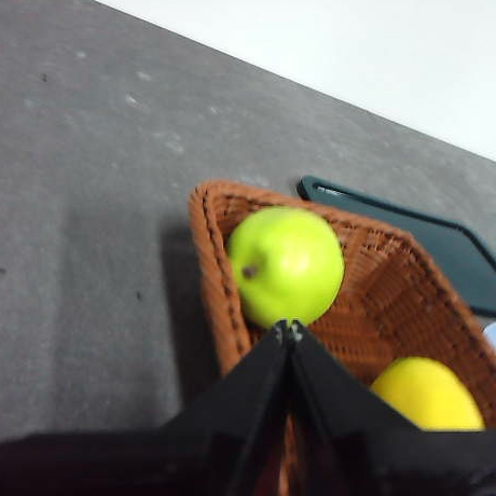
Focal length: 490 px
Locate a lemon with one point.
=> (427, 396)
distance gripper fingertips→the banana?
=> This photo doesn't show any banana.
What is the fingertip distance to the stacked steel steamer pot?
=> I don't see a stacked steel steamer pot.
